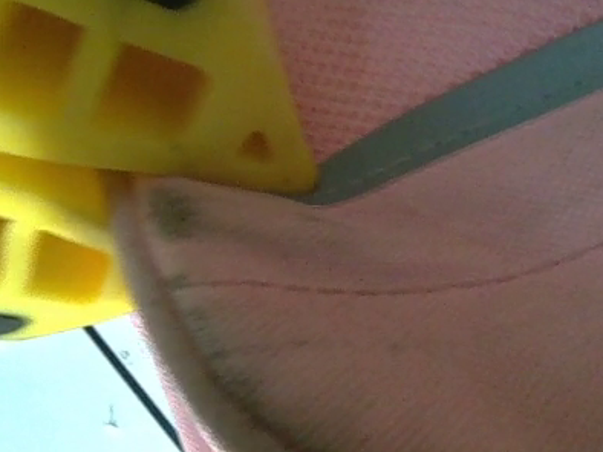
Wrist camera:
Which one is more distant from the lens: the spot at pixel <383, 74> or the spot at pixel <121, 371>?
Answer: The spot at pixel <121, 371>
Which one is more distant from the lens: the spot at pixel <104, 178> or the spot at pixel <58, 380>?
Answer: The spot at pixel <58, 380>
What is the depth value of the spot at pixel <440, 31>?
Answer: 8.8 centimeters
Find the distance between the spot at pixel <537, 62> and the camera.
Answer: 8.7 centimeters
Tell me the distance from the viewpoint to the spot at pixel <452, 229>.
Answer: 8.2 centimeters
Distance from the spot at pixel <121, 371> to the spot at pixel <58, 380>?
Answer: 3.1 centimeters
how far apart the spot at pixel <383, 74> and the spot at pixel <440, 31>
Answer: 1.0 centimeters
